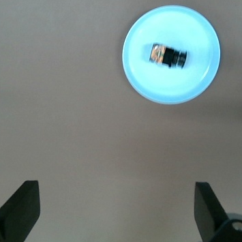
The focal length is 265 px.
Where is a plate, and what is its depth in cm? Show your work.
Position in the image: (199, 80)
Edge pixels: (122, 54), (220, 54)
Span in pixels = 220 - 122 = 98 px
Actual span ≈ 18.7 cm
Distance = focal length · actual span / span in pixels = 265 · 18.7 / 98 = 50.6 cm
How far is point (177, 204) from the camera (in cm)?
60.7
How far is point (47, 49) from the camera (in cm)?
53.5
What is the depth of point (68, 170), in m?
0.60
